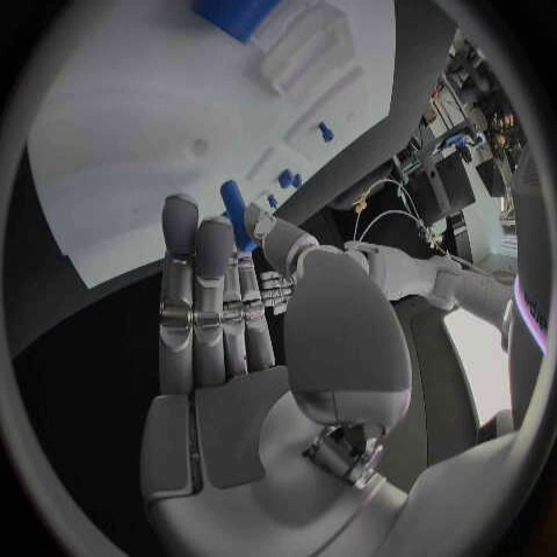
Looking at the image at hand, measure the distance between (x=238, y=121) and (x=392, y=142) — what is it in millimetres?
474

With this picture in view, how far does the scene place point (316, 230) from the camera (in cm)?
181.6

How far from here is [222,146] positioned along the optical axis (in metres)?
0.123

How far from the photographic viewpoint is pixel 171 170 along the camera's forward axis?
106 millimetres

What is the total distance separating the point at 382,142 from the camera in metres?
0.288

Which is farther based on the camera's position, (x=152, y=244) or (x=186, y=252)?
(x=152, y=244)

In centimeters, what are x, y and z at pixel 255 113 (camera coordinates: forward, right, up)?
(10.7, -1.6, 11.6)

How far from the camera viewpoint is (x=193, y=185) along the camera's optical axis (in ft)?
0.468

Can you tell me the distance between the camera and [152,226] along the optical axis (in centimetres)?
15.1

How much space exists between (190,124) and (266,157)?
0.108m

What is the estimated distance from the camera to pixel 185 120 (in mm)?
78

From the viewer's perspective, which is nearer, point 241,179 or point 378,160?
point 241,179

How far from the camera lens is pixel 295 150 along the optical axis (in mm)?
187

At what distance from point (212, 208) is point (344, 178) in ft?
1.400

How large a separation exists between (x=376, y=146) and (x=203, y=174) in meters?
0.428

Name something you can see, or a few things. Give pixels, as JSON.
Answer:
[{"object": "board", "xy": [139, 152]}, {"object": "cylinder", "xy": [232, 202]}]

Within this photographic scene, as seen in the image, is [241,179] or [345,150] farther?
[345,150]

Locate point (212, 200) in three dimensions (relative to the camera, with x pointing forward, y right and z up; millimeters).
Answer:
(192, -83, 85)
